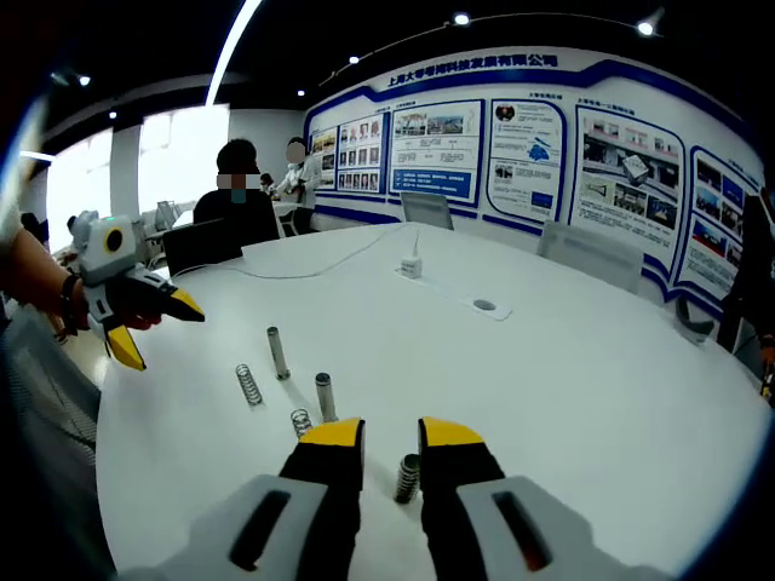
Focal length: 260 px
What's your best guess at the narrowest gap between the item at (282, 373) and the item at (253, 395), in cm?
2.5

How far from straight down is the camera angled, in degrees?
66

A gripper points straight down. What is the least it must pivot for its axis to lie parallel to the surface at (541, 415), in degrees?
90

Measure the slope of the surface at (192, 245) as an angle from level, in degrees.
81

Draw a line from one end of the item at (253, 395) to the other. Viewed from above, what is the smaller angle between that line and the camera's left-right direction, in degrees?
47

